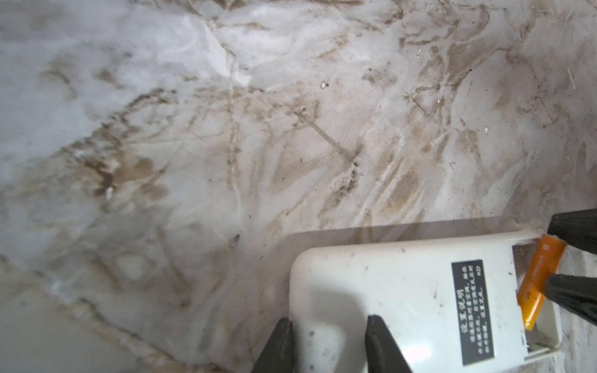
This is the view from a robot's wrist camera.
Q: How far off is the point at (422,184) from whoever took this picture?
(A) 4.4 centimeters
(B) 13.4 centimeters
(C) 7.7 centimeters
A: B
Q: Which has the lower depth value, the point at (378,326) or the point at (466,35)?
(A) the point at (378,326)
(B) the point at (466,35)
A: A
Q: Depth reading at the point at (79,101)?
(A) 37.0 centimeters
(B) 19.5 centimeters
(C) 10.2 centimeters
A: C
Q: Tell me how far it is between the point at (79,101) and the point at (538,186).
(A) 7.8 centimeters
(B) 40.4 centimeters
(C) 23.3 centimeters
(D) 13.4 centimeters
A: C
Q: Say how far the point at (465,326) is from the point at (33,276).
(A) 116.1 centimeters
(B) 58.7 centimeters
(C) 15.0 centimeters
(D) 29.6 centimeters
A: C
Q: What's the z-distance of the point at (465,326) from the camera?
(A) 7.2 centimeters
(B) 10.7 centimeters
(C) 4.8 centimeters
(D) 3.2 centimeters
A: B
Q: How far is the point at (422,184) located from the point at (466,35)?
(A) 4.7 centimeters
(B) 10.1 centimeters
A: B
